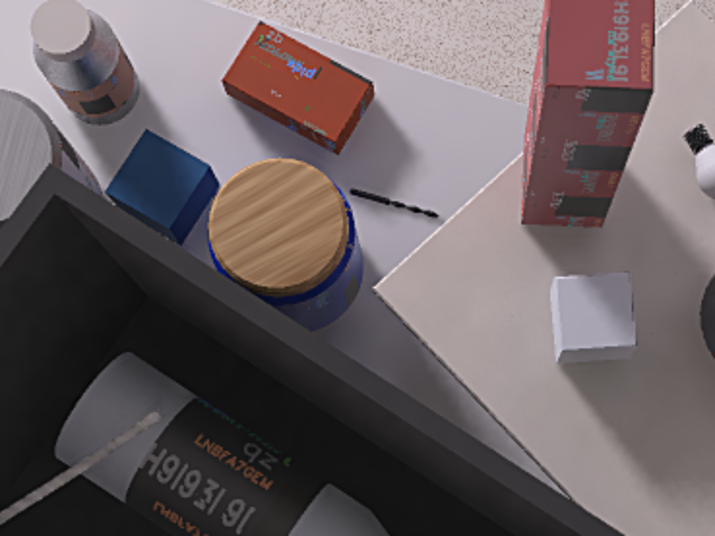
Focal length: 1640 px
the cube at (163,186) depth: 87.6 centimeters
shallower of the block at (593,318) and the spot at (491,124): the block at (593,318)
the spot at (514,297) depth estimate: 77.6 centimeters
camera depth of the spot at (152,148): 88.0 centimeters
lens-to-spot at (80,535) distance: 87.6 centimeters
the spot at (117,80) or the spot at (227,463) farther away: the spot at (117,80)
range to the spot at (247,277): 79.5 centimeters
